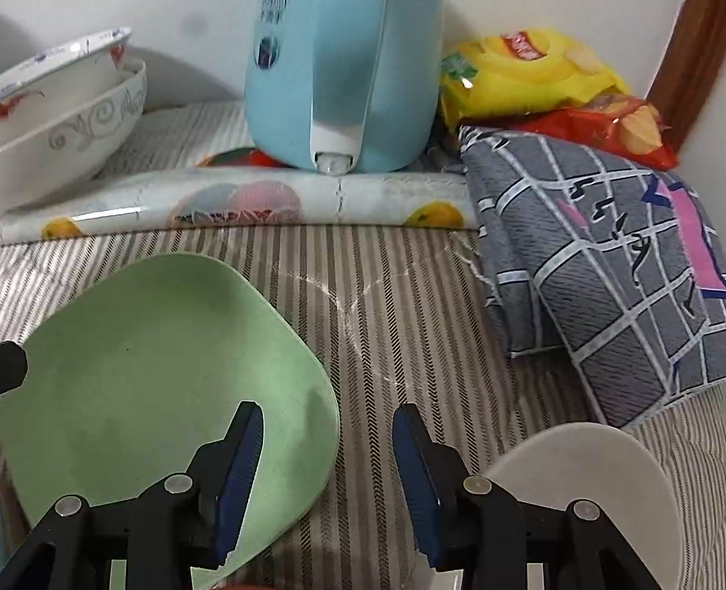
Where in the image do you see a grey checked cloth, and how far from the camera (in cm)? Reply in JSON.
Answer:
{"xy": [614, 291], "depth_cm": 15.2}

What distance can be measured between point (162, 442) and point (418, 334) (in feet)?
0.455

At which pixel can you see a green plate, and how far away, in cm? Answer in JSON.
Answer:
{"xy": [160, 384], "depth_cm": 15.9}

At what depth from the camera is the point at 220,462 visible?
8.0 cm

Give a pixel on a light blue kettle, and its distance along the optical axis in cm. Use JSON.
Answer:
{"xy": [344, 34], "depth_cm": 13.2}

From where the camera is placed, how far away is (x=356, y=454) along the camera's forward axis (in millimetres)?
156

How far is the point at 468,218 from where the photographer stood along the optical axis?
230 millimetres

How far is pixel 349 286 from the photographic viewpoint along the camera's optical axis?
0.688ft

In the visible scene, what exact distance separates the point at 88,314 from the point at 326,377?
122mm

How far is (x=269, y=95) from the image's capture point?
0.718 feet

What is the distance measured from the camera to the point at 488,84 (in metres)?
0.256

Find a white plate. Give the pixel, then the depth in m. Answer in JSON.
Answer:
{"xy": [590, 488], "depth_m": 0.118}

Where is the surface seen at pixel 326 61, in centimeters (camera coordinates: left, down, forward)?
(1.4, -10.4, 14.4)

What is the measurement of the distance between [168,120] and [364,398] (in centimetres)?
30.9

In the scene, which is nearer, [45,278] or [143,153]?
[45,278]

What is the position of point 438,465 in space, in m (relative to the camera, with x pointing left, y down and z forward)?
(-0.020, 0.042, 0.085)

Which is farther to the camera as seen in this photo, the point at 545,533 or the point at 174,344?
the point at 174,344

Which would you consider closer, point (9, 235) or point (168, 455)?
point (168, 455)

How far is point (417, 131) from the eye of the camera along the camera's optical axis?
0.809ft

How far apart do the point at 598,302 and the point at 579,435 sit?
0.225 ft

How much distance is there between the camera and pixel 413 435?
3.89 inches
